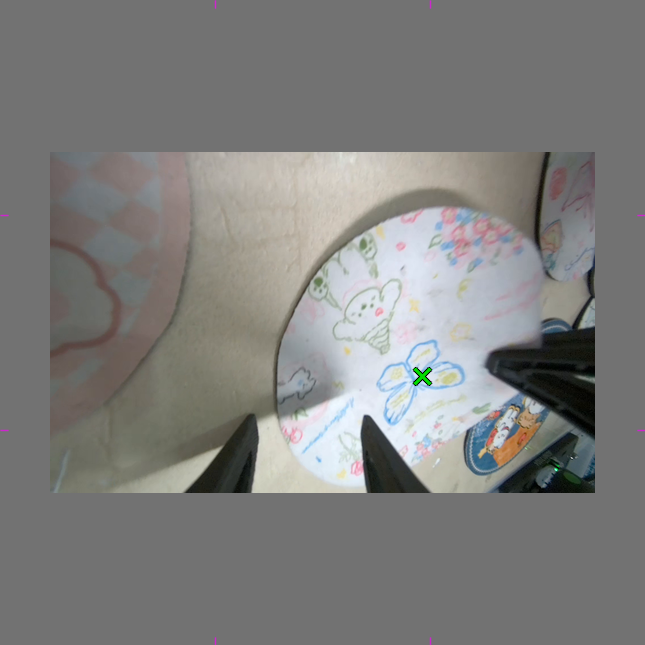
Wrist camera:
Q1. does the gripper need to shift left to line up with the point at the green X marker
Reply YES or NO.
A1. NO

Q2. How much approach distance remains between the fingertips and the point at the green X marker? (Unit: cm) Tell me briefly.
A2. Estimated 3.1 cm.

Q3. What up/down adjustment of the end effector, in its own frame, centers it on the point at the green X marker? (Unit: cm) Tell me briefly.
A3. Around 0.2 cm up, I think.

